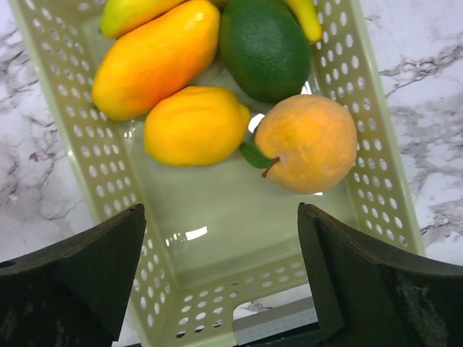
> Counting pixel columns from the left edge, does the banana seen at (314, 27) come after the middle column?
yes
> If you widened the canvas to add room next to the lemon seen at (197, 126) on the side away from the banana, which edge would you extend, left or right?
left
